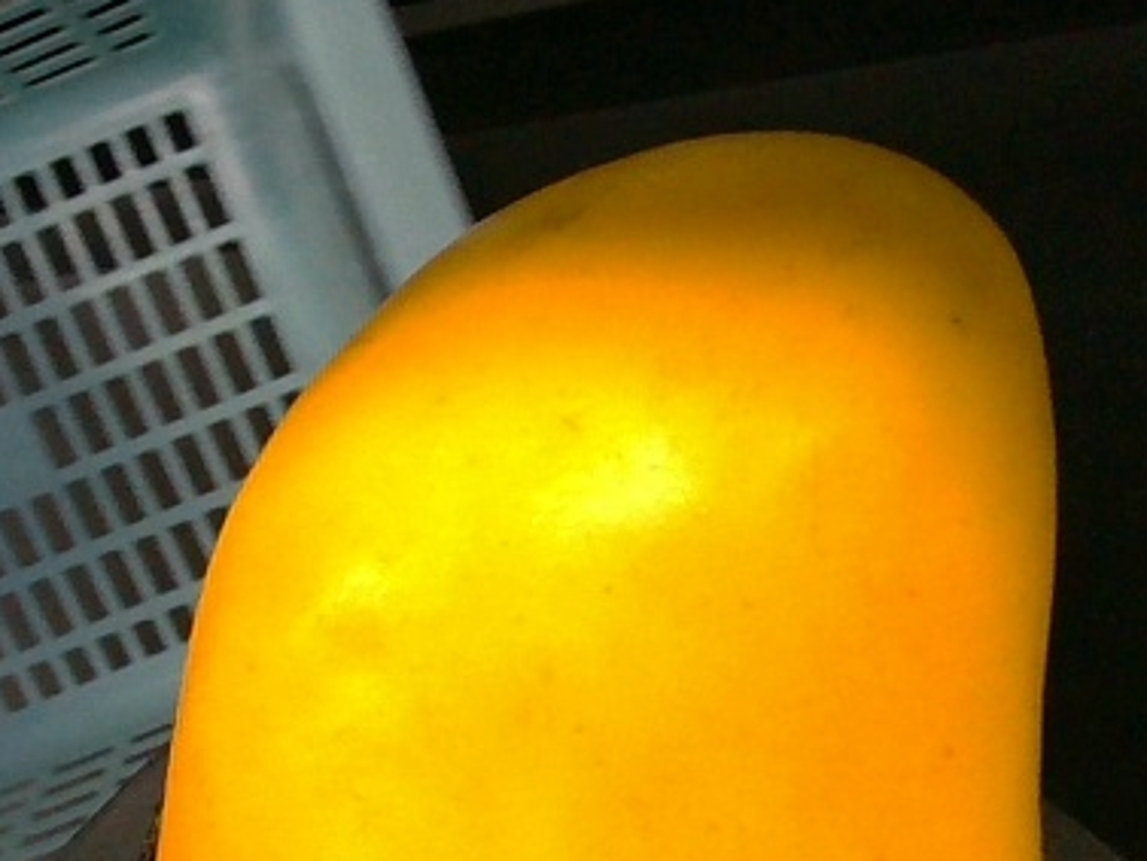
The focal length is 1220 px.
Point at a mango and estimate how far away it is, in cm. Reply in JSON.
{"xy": [600, 853], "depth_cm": 6.5}
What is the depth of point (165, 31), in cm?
36.3
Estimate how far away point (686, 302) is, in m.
0.070
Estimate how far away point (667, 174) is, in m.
0.080
